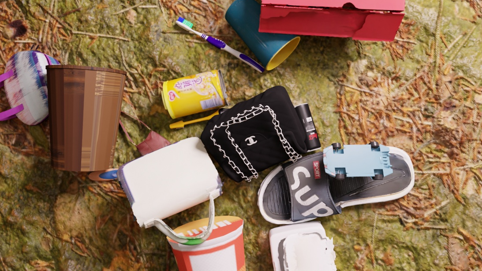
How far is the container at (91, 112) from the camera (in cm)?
69.4
